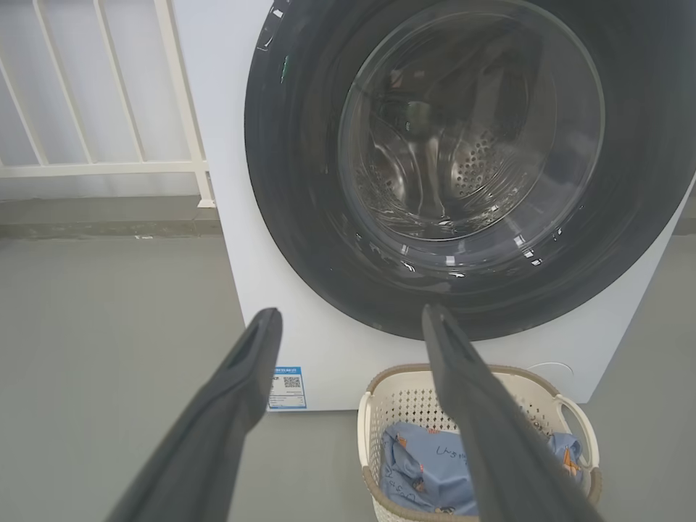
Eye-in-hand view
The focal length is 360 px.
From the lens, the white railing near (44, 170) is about 117.3 cm away.
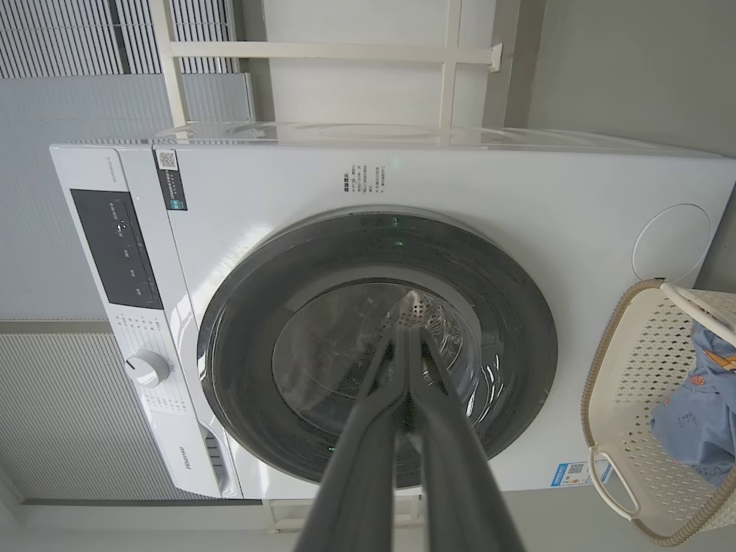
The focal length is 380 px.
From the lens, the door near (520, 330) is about 44.7 cm away.
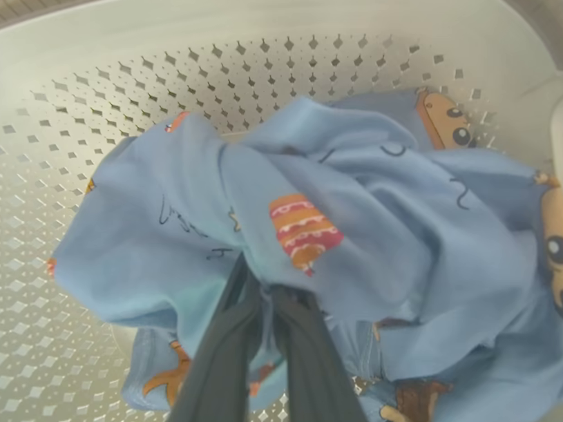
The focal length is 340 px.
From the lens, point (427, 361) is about 10.5 cm away.
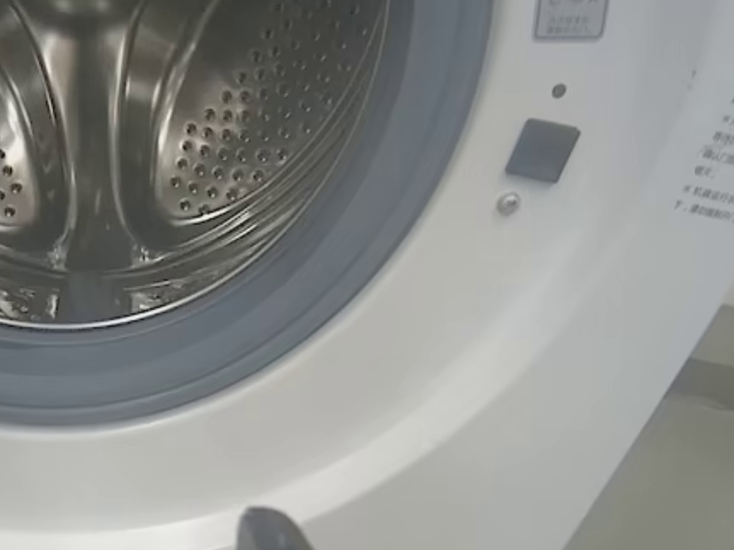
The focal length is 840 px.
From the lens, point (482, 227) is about 36.4 cm away.
